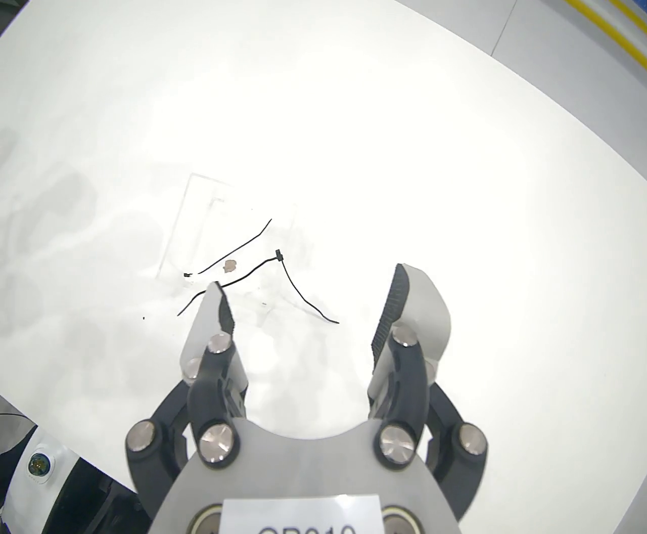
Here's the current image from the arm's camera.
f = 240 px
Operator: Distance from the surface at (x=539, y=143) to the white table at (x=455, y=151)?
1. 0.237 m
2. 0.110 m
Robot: 2. 0.110 m
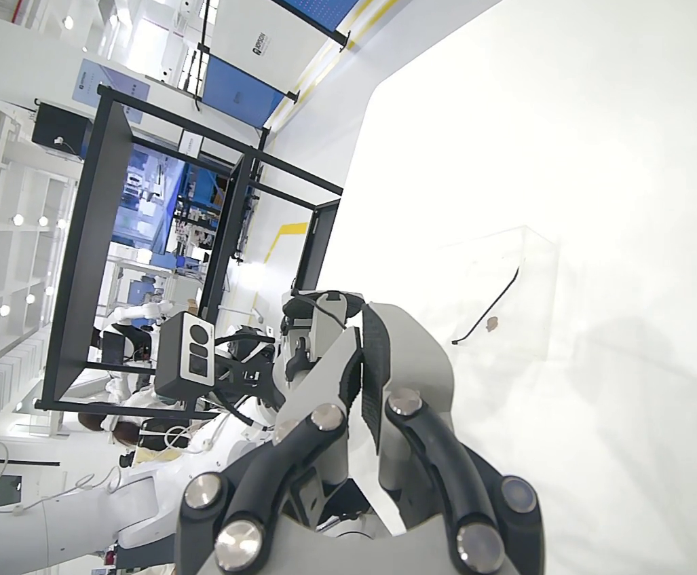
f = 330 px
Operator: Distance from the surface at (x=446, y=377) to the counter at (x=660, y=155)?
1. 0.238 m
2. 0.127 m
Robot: 1. 0.238 m
